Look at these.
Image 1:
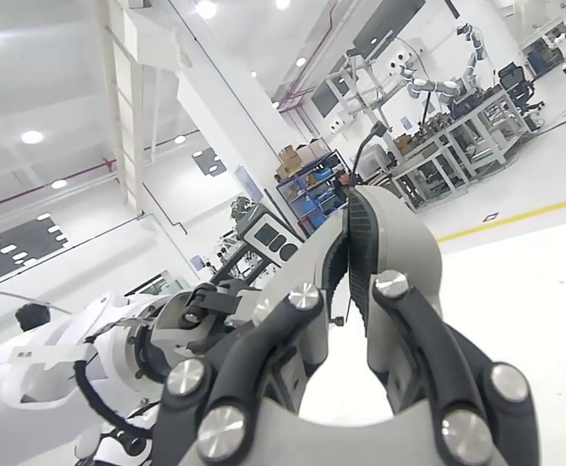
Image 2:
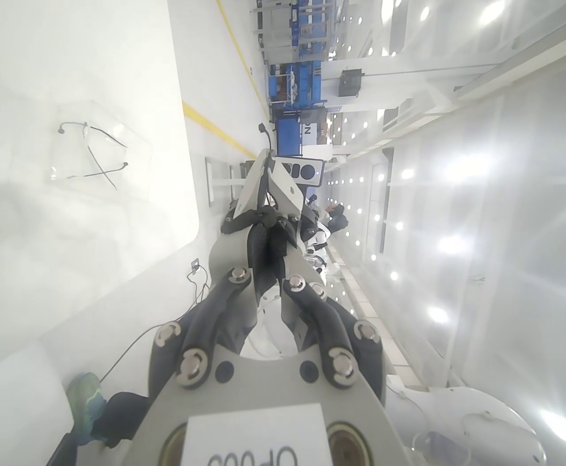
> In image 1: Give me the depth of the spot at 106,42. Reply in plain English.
About 5.62 m.
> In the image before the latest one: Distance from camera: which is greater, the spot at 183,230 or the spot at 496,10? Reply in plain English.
The spot at 183,230 is farther.
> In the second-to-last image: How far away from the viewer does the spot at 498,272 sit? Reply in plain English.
0.51 m, roughly.
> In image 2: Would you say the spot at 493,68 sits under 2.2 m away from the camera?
no
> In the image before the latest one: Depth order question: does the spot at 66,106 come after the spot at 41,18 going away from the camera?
yes
